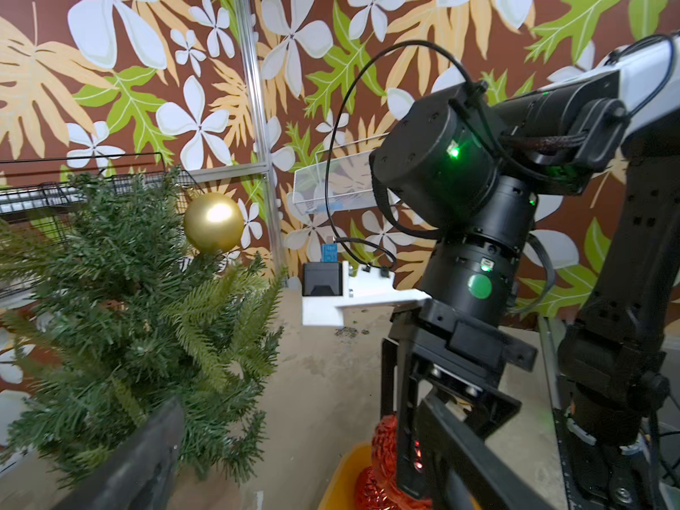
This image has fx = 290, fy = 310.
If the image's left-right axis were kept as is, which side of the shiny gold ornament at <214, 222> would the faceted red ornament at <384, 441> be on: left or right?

Right

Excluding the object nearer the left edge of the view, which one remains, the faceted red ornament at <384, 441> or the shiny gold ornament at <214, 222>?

The faceted red ornament

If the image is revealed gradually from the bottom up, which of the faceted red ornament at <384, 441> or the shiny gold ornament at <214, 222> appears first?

The faceted red ornament

